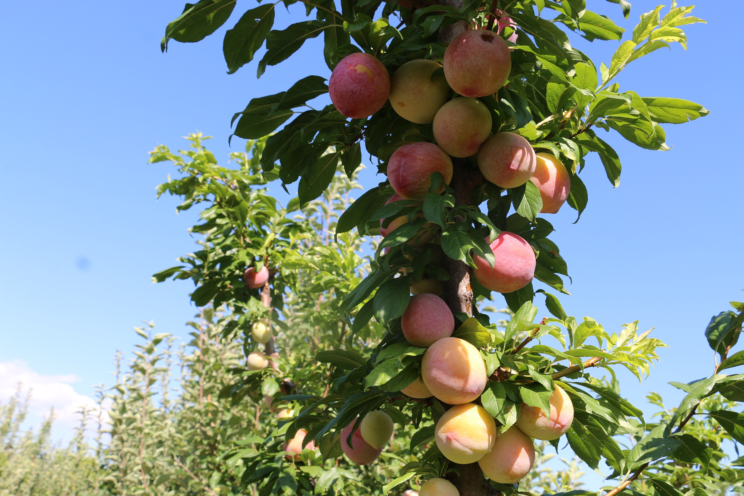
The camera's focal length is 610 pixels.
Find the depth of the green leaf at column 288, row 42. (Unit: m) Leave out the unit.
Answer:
0.511
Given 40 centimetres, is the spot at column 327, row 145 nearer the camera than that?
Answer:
No
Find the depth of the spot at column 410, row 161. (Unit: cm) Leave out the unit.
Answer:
45.3
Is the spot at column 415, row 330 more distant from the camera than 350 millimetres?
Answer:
Yes
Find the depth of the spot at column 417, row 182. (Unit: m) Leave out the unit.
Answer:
0.452
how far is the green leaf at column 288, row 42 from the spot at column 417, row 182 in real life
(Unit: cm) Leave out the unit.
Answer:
17.3
